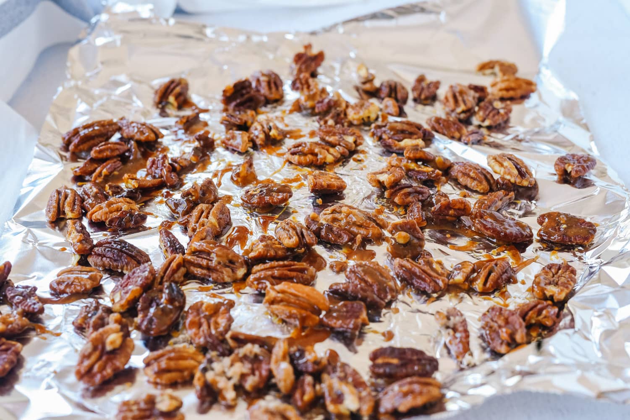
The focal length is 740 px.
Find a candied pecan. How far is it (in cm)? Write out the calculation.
Location: (104, 353)
Endpoints: (84, 383), (125, 323)
Size in pixels = √((125 − 84)² + (383 − 323)²) = 73 px
Physical size ≈ 2.8 cm
Distance from the camera = focal length × physical size / size in pixels = 740 × 2.8 / 73 = 28.4 cm
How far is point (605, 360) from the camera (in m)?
0.284
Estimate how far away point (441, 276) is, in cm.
31.9
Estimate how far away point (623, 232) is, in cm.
34.4
